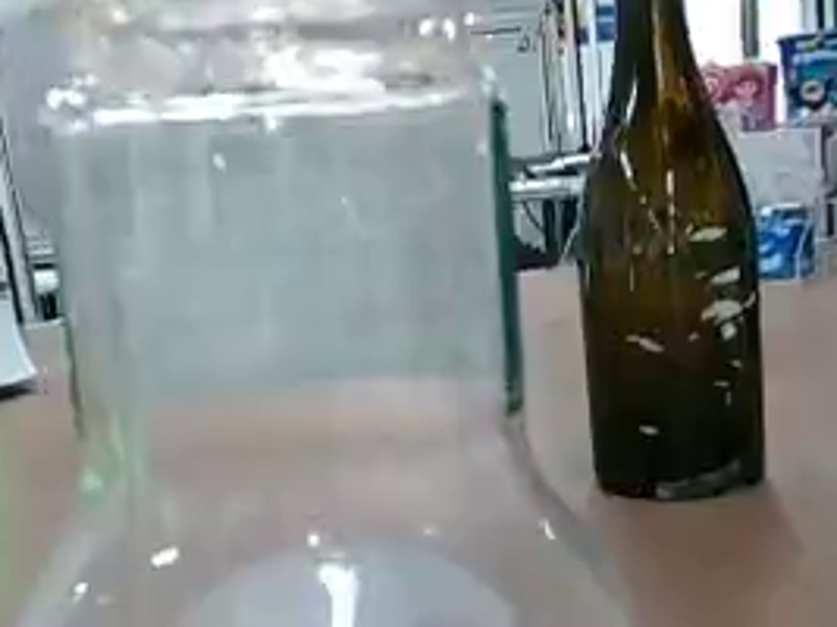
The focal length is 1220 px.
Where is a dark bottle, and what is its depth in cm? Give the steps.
Pixel: (672, 242)
Edges: (586, 175), (733, 169)
Size in the image = sqrt((733 - 586)^2 + (175 - 169)^2) = 147 px
Physical size: about 6.9 cm
Distance from the camera = focal length * physical size / size in the image = 1220 * 6.9 / 147 = 57.3 cm
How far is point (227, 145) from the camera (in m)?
0.094
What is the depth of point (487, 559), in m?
0.102
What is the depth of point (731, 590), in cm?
46.3
